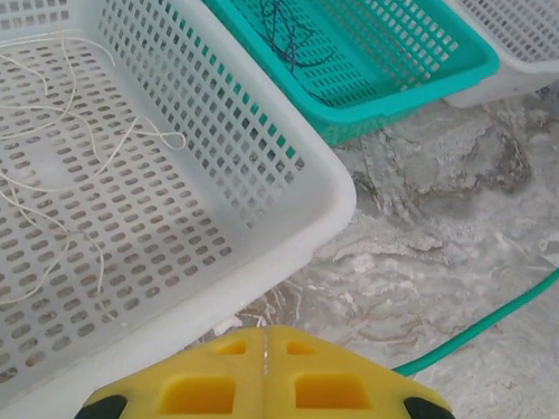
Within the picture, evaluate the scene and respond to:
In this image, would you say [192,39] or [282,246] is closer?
[282,246]

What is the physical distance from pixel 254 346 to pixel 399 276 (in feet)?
1.066

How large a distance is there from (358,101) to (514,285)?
0.798 ft

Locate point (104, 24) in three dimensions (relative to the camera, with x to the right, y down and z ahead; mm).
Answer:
(-160, -169, 383)

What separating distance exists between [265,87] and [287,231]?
99 millimetres

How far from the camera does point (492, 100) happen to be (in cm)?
56.7

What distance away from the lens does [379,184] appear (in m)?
0.436

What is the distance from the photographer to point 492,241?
17.65 inches

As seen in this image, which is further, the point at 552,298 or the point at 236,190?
the point at 552,298

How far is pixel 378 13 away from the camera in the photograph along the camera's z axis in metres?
0.504

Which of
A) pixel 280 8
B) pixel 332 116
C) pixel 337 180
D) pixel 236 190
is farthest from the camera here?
pixel 280 8

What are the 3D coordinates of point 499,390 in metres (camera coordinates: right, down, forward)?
(0.173, 0.143, 0.360)

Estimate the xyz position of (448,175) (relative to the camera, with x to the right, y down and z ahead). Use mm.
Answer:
(182, -36, 479)

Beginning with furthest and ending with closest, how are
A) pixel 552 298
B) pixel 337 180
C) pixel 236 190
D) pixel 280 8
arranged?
1. pixel 280 8
2. pixel 552 298
3. pixel 236 190
4. pixel 337 180

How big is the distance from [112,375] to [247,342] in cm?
11.7

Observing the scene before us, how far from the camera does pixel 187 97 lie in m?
0.342

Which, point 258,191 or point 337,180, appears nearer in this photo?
point 337,180

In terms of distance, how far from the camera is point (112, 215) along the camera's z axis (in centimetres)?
31.7

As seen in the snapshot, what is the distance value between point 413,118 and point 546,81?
199mm

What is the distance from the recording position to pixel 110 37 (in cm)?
38.4

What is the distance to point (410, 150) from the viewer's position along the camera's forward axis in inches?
18.95

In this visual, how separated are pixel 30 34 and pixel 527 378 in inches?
20.39

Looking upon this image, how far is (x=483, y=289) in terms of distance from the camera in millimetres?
411
